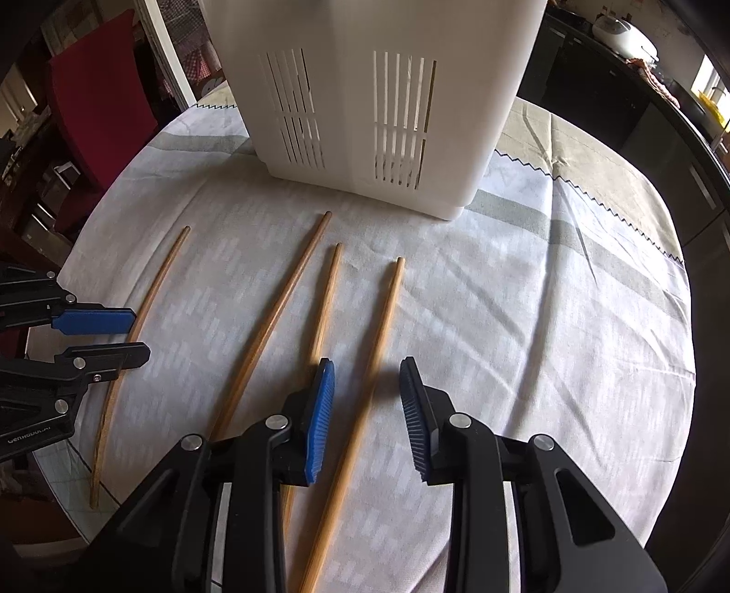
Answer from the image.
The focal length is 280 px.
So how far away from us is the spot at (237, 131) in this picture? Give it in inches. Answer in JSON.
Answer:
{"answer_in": 7.9}
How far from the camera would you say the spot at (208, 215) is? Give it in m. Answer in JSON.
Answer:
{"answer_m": 0.165}
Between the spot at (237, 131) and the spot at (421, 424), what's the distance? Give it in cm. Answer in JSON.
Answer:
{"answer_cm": 25.6}
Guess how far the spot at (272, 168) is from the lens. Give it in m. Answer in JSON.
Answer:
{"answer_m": 0.164}
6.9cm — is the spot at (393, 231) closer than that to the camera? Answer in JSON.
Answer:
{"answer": false}
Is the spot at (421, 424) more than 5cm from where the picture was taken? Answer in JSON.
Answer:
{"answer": true}
